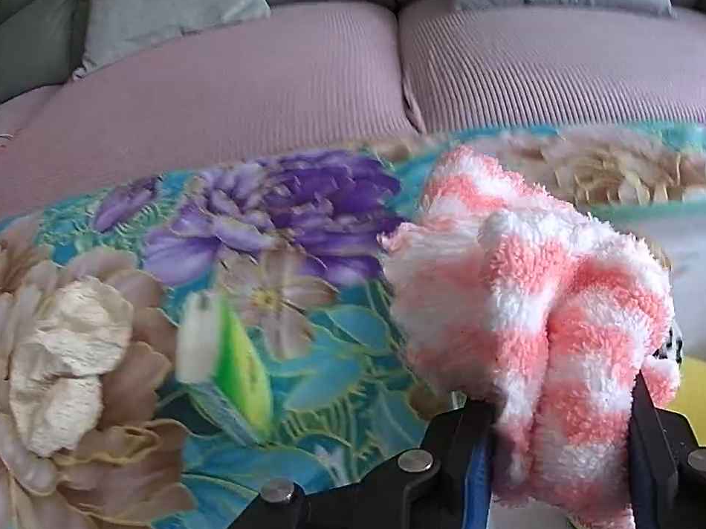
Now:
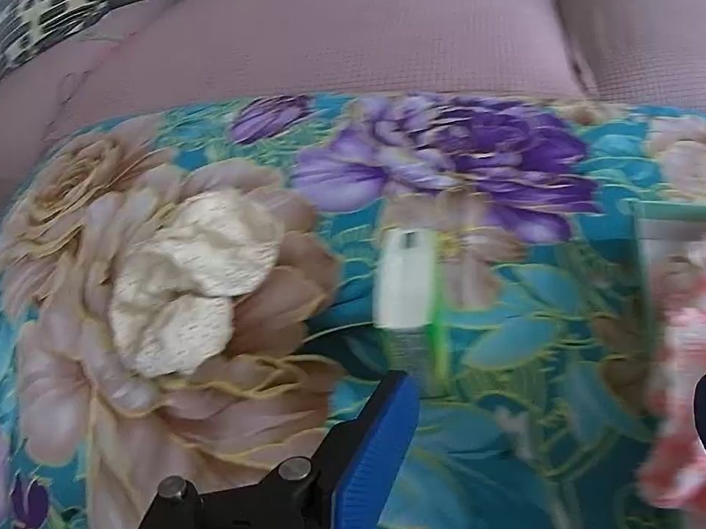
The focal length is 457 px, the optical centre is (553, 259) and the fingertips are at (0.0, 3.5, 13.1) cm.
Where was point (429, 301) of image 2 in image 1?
[216, 355]
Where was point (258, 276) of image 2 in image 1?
[117, 353]
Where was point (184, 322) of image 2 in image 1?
[62, 402]
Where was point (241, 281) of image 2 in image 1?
[101, 359]
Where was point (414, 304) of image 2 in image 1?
[205, 360]
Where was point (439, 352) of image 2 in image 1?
[250, 401]
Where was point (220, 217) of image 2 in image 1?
[84, 304]
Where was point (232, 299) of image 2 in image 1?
[98, 377]
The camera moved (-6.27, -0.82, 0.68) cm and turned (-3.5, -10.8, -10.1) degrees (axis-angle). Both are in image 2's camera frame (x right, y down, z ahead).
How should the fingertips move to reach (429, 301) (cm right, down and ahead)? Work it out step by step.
In image 1: (216, 355)
Lens distortion: too large to triangulate
Estimated depth: about 15.5 cm
Right of the camera = (x - centre x) * depth / focal length = (429 - 553) * 15.5 / 457 = -4.2 cm
Down from the camera = (y - centre y) * depth / focal length = (301 - 259) * 15.5 / 457 = 1.4 cm
Offset = (right, down, depth) - fingertips = (-4.2, 1.4, 15.5) - (0.0, 3.5, 13.1) = (-4.2, -2.1, 2.4) cm
If I closed now, would that point be between the fingertips? no
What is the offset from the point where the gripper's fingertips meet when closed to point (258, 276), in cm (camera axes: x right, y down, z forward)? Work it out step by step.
In image 1: (117, 353)
Lens distortion: too large to triangulate
Estimated depth: about 20.2 cm
Right of the camera: about -15.3 cm
Down from the camera: about 0.9 cm
Offset = (right, down, depth) - fingertips = (-15.3, 0.9, 20.2) - (0.0, 3.5, 13.1) = (-15.3, -2.6, 7.1) cm
If I closed now, would that point be between the fingertips? no
